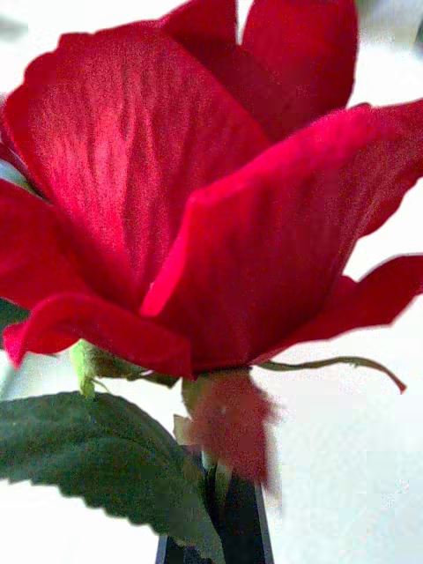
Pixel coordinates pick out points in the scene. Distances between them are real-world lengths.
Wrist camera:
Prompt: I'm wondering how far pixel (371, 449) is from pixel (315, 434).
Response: 23mm

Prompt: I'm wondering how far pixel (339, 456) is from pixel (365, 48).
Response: 219mm

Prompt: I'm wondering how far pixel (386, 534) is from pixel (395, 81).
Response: 219mm

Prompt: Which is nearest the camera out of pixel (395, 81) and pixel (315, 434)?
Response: pixel (315, 434)

